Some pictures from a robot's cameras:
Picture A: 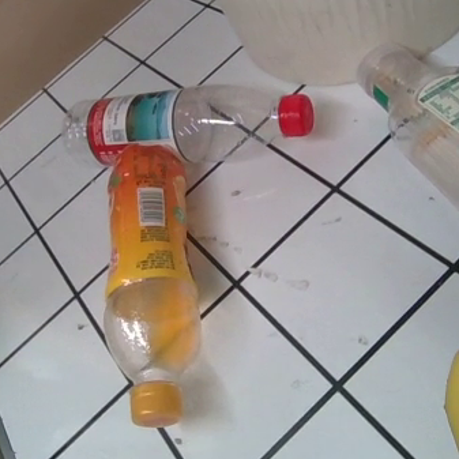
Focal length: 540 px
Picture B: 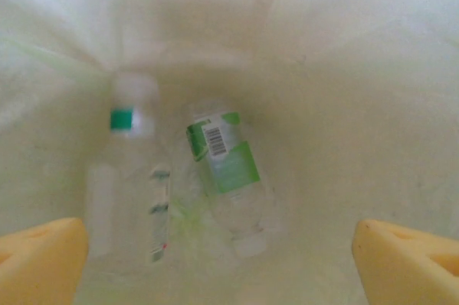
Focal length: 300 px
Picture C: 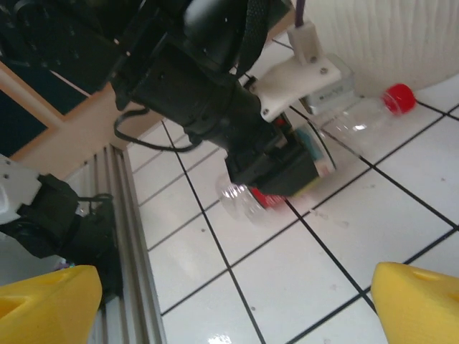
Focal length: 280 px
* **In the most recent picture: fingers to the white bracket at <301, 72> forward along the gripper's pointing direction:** 16.8 centimetres.
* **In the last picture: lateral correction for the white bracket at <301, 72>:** Right.
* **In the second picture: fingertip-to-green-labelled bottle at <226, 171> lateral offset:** Right by 0.8 centimetres.
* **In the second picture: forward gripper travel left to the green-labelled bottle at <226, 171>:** 16.7 centimetres.
